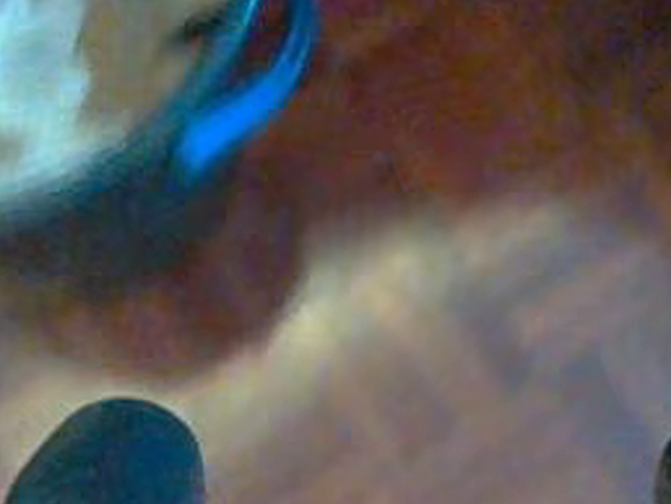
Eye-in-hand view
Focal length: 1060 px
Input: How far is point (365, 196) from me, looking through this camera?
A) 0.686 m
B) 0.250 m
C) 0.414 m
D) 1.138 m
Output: A) 0.686 m
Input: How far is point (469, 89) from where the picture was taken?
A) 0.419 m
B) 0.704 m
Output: B) 0.704 m
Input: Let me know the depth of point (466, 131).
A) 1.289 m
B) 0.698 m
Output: B) 0.698 m
